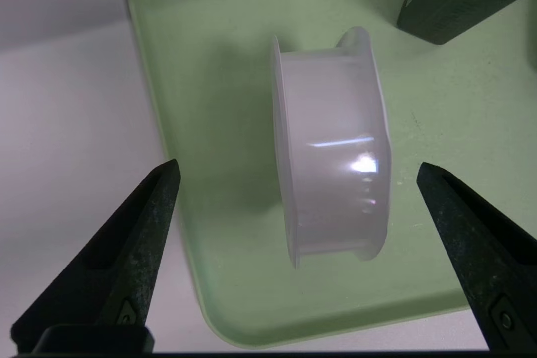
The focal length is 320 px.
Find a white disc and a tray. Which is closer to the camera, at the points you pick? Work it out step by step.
White disc: at (330, 149), depth: about 10.6 cm
Tray: at (233, 278), depth: about 21.5 cm
Depths: 10.6 < 21.5
Closer to the camera: white disc
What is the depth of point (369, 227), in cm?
11.6
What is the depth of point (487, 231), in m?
0.09
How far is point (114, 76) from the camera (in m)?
0.21
